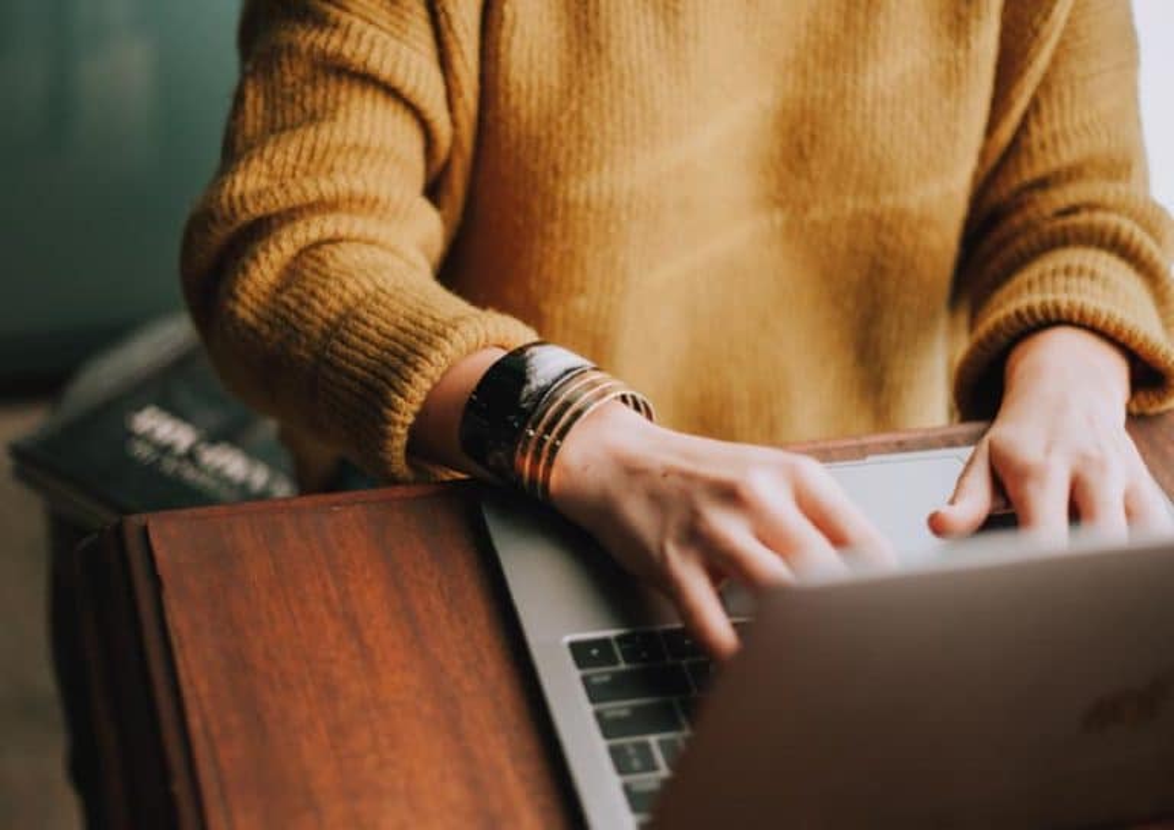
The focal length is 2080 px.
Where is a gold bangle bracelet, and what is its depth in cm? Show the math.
Pixel: (563, 422)
Edge pixels: (514, 473), (613, 378)
Size in the image = √((613 − 514)² + (473 − 378)²) = 137 px
Physical size ≈ 6.0 cm
Distance = focal length × physical size / size in the image = 2080 × 6.0 / 137 = 91.1 cm
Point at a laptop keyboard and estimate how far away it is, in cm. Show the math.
Pixel: (642, 702)
Edge pixels: (639, 630), (647, 817)
Size in the image = √((647 − 639)² + (817 − 630)²) = 187 px
Physical size ≈ 7.4 cm
Distance = focal length × physical size / size in the image = 2080 × 7.4 / 187 = 82.3 cm
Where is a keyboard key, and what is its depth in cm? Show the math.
Pixel: (636, 684)
Edge pixels: (584, 687), (688, 679)
Size in the image = √((688 − 584)² + (687 − 679)²) = 104 px
Physical size ≈ 4.1 cm
Distance = focal length × physical size / size in the image = 2080 × 4.1 / 104 = 82.0 cm
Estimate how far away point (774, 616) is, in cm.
67.8
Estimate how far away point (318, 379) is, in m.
0.97
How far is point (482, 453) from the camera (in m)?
0.92
